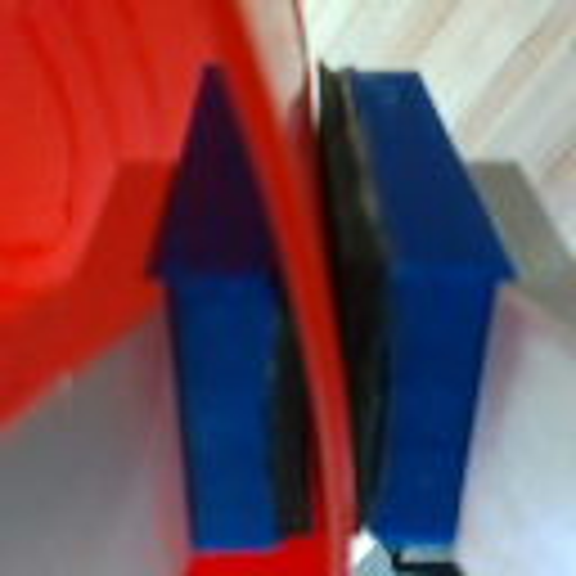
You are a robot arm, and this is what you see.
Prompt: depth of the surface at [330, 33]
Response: Approximately 0.574 m.

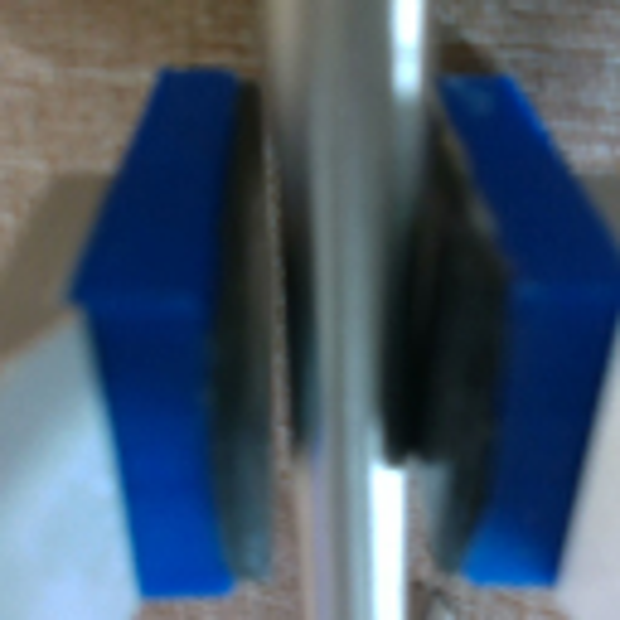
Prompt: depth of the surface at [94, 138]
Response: Approximately 0.105 m.

